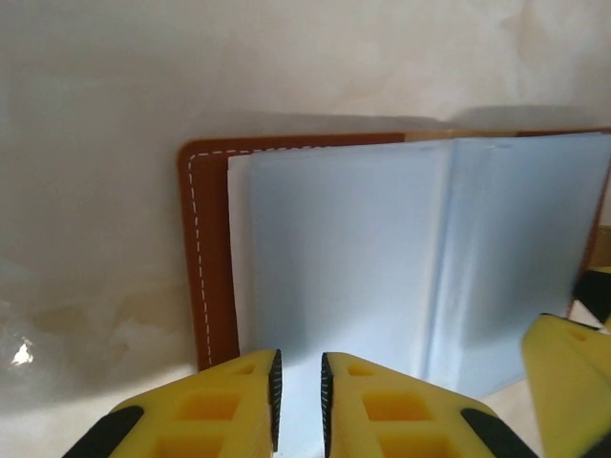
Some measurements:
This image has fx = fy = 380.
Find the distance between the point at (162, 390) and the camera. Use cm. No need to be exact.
7 centimetres
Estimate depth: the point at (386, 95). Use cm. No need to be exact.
10 centimetres
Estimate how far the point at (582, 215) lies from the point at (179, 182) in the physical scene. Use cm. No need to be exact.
14 centimetres
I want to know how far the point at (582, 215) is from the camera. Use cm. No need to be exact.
14 centimetres
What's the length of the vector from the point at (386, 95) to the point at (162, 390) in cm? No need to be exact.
9 centimetres
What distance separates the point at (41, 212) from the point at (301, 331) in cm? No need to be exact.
6 centimetres
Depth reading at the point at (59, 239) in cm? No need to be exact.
8 centimetres
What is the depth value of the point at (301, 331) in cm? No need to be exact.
10 centimetres
